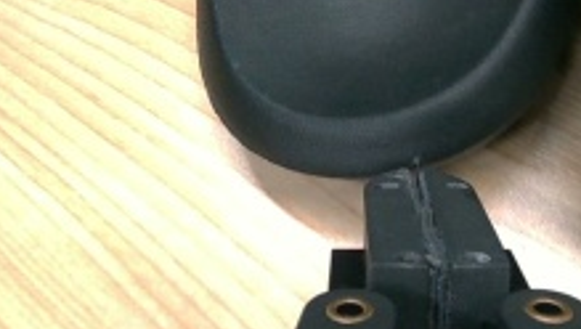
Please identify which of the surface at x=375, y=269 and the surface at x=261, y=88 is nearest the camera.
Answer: I'd say the surface at x=375, y=269.
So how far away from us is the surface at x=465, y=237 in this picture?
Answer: The depth is 7.9cm.
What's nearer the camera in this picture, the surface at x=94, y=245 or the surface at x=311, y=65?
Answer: The closer one is the surface at x=311, y=65.
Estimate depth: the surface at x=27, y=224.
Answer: Somewhere near 15.6cm.
